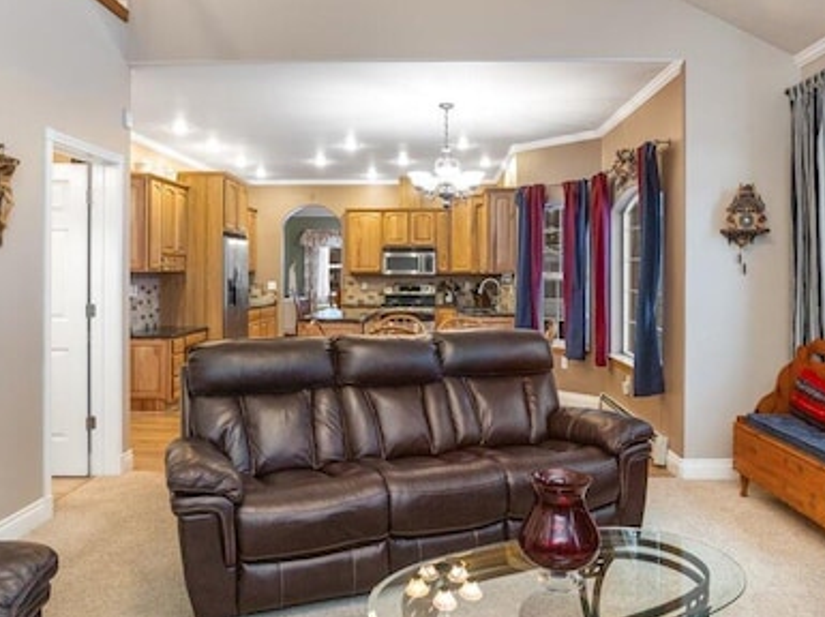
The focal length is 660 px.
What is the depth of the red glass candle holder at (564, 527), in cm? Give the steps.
Edge pixels: (559, 468), (559, 573)
True span ~ 32.0 cm
Span in the image = 573 - 468 = 105 px
Depth = focal length * true span / span in the image = 660 * 32.0 / 105 = 201.1 cm
